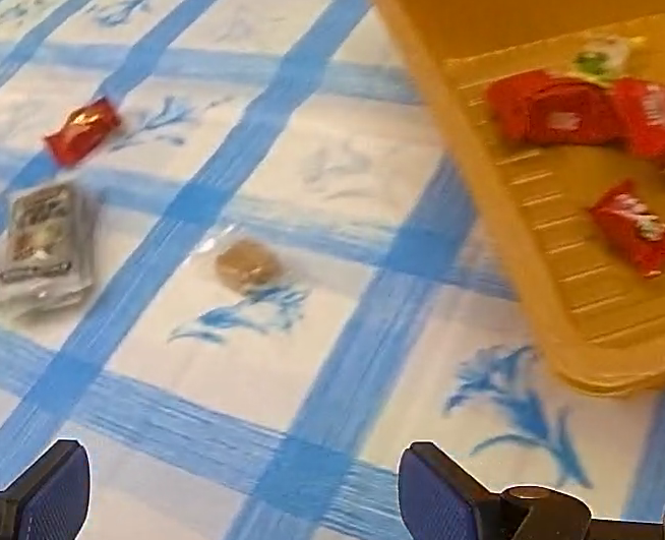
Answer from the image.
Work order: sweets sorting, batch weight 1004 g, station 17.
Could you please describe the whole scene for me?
A table is covered with a white cloth that has blue stripes and blue floral prints. A small red wrapped item, a greyish packet and a round brown item in a clear wrapper lie on the cloth, while a yellow-orange tray on the right holds several red wrapped items and one with a pale and green wrapper. Two dark gripper fingers show at the bottom edge.

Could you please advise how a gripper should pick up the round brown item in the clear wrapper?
Pinch it gently from both sides.

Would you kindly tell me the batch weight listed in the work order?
1004 g

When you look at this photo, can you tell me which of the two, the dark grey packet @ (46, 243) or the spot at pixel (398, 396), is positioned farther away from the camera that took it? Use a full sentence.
Between the dark grey packet @ (46, 243) and the spot at pixel (398, 396), the one lying at greater depth is the dark grey packet @ (46, 243).

